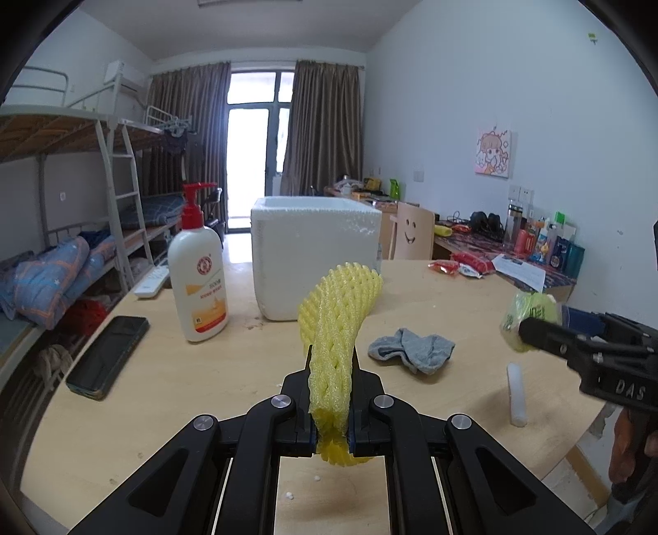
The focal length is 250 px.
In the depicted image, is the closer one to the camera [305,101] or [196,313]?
[196,313]

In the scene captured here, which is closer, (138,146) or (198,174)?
(138,146)

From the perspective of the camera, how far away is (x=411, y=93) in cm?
187.1

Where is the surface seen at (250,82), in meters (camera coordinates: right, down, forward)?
(-1.193, -3.043, 2.715)

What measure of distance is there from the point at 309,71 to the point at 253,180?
1889 millimetres

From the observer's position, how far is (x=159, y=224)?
233.8 centimetres

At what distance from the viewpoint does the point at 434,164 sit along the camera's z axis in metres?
1.78

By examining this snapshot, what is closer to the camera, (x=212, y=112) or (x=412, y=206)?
(x=412, y=206)

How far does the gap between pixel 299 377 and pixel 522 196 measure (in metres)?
1.48

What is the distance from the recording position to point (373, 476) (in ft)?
0.53

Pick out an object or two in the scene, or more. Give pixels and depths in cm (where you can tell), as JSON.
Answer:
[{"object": "tabletop", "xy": [164, 395], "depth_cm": 21.0}, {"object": "yellow foam net", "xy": [339, 313]}]

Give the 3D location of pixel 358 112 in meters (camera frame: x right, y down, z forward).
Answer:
(0.408, -2.566, 3.086)

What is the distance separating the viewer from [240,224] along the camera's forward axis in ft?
11.80

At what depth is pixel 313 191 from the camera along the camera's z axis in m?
3.27

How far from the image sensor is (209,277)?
28.5 cm

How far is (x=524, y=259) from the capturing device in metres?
0.84

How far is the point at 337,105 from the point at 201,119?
6.446ft

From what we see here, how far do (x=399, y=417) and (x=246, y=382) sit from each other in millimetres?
221
